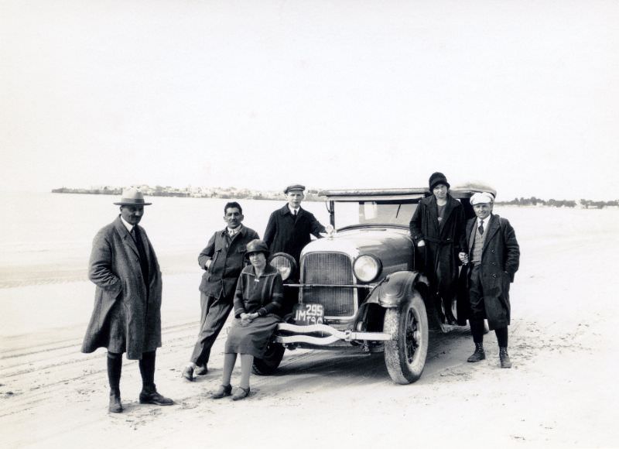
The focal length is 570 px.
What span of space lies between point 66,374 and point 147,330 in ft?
5.38

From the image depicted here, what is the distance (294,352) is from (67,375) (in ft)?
8.87

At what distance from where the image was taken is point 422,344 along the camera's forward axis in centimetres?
605

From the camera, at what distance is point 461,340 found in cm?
790

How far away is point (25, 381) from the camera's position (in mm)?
5703

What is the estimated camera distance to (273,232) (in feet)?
22.7

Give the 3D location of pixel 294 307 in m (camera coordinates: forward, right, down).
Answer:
(6.04, -0.16, 0.89)

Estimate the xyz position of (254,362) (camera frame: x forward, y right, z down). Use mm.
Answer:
(6102, -596, 1487)

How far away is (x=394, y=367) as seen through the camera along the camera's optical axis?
5.48 metres

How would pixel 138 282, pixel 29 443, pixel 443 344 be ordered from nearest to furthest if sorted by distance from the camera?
pixel 29 443 → pixel 138 282 → pixel 443 344

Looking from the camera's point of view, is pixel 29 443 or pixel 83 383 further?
pixel 83 383

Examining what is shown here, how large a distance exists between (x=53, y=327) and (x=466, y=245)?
5954 millimetres

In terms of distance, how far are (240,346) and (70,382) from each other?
1830 millimetres

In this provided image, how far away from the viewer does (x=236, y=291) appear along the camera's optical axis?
5711mm

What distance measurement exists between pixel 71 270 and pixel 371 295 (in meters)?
10.1

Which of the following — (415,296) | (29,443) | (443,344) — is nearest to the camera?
(29,443)

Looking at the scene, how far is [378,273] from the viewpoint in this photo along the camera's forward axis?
5.87 meters

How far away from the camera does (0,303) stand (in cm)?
966

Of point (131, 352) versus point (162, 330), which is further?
point (162, 330)

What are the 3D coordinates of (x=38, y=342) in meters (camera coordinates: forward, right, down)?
(7.39, -3.54, 1.54)

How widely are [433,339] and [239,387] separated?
363 cm

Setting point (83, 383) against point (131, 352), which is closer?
point (131, 352)

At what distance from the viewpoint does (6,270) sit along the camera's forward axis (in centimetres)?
1298
